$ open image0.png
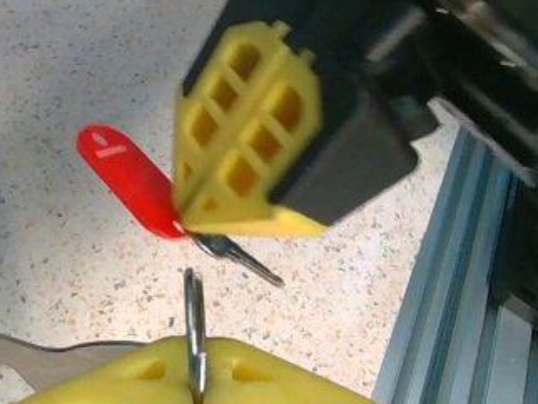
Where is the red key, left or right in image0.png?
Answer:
left
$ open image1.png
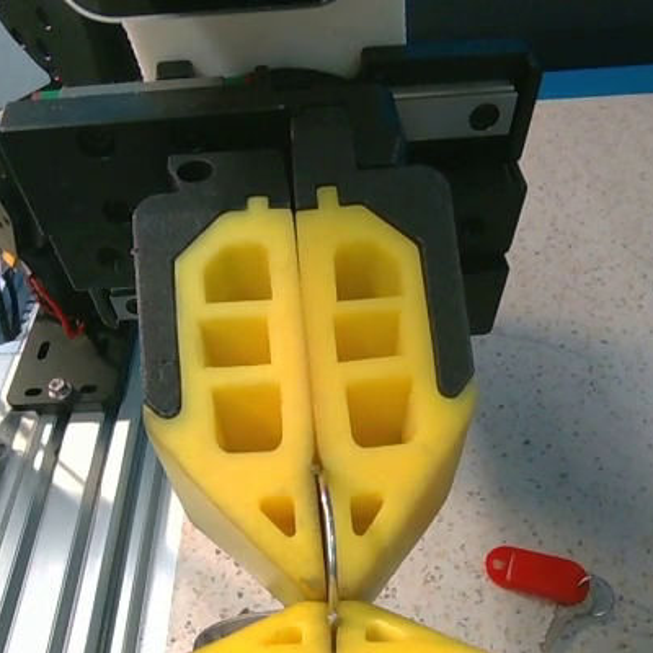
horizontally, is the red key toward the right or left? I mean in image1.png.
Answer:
right
